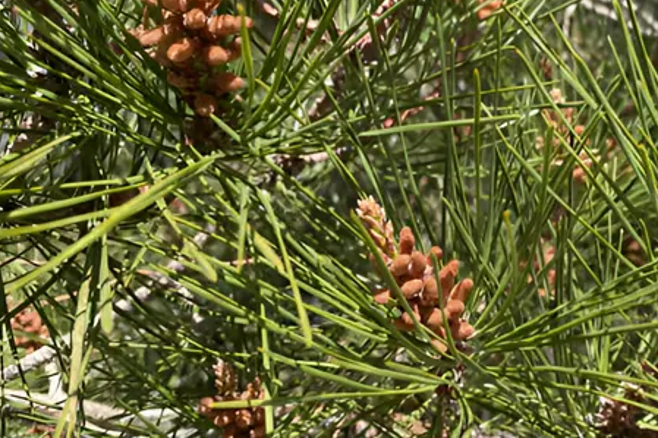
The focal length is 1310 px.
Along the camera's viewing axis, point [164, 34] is 356 millimeters out.
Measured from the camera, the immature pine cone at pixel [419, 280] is 375 millimeters away.
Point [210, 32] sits 361 millimeters from the camera.
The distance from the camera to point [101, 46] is 355 millimeters.
